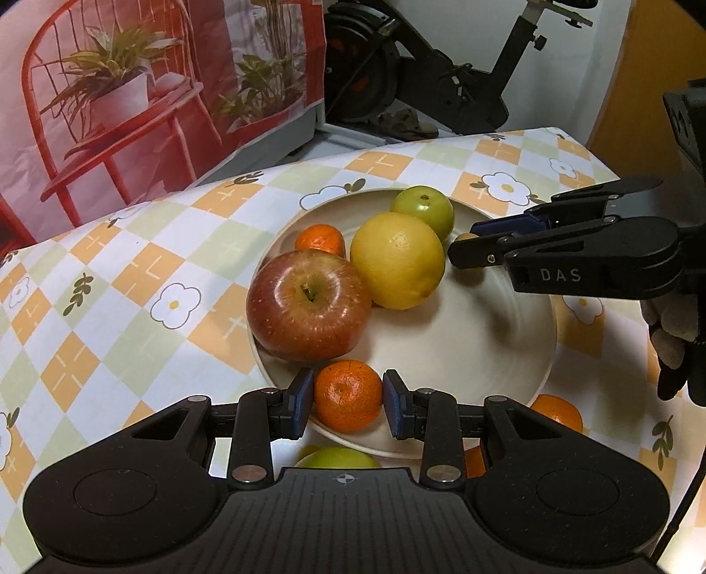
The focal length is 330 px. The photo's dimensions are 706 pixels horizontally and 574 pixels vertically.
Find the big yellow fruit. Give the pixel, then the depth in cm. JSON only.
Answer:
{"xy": [397, 261], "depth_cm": 17.6}

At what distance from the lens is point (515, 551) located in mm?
37

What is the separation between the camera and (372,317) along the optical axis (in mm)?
212

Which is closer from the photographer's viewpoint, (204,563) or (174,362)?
(204,563)

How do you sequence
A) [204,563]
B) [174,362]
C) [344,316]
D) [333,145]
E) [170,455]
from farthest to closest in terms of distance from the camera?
[333,145]
[174,362]
[344,316]
[170,455]
[204,563]

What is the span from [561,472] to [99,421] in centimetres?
25.5

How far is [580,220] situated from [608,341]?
10.7 cm

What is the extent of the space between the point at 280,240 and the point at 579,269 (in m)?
0.184

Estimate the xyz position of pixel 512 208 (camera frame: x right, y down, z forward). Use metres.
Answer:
(0.160, -0.087, 0.281)

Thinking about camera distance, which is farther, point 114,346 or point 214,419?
point 114,346

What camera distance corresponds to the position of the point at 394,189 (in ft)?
0.819

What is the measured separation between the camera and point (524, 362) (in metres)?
0.181

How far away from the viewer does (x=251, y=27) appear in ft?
2.069

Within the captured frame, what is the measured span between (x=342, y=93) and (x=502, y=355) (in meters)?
1.221

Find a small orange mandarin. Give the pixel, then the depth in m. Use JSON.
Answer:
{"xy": [348, 394], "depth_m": 0.148}

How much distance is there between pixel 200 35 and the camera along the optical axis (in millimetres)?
532

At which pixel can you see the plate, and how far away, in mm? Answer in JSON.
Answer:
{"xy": [507, 345], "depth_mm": 197}

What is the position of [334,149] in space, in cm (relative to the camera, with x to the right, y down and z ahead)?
(-4.6, -58.0, 118.6)

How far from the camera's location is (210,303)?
0.227 m

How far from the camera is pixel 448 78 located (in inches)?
31.19
